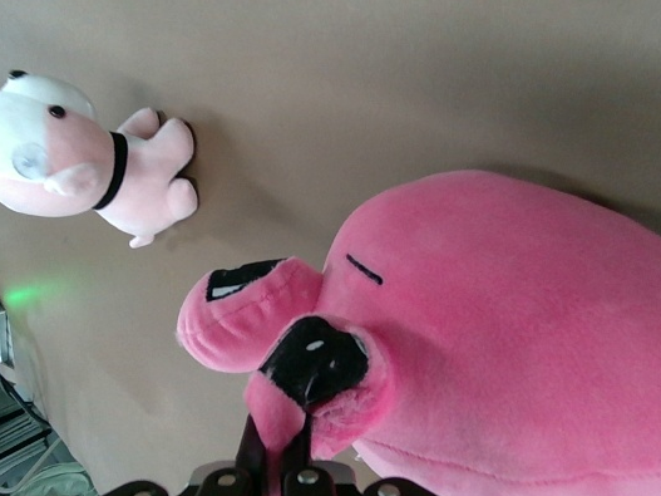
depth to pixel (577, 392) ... 18.5 centimeters
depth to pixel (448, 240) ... 21.2 centimeters
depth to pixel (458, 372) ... 18.8 centimeters
